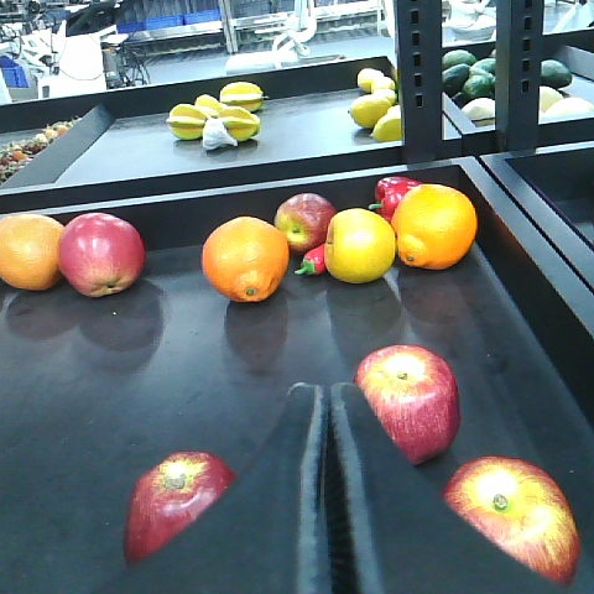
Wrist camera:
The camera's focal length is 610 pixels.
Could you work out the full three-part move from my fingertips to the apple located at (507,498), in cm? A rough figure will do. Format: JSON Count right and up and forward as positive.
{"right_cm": 9, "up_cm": -15, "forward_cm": 15}

